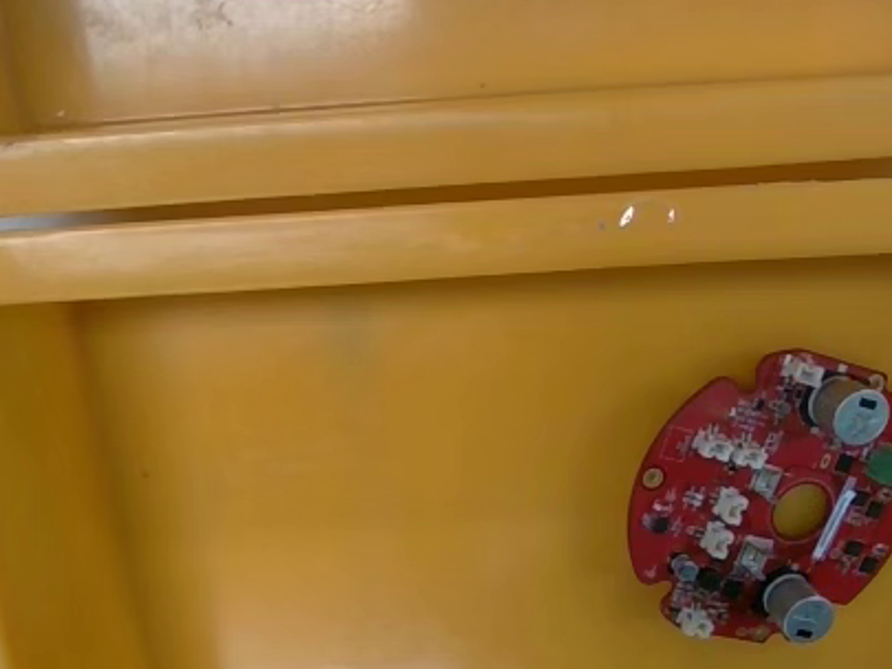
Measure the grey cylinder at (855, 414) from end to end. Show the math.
Real size ≈ 2.0 cm
Endpoints: (815, 394), (884, 429)
Size in the image = √((884 - 815)² + (429 - 394)²) = 77 px
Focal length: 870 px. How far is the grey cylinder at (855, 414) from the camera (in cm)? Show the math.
Distance from the camera = focal length × real size / size in the image = 870 × 2.0 / 77 = 22.6 cm
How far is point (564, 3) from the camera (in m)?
0.221
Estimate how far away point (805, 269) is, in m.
0.242
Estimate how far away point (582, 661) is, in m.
0.283
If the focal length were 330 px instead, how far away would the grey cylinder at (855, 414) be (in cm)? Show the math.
Distance from the camera = focal length × real size / size in the image = 330 × 2.0 / 77 = 8.6 cm
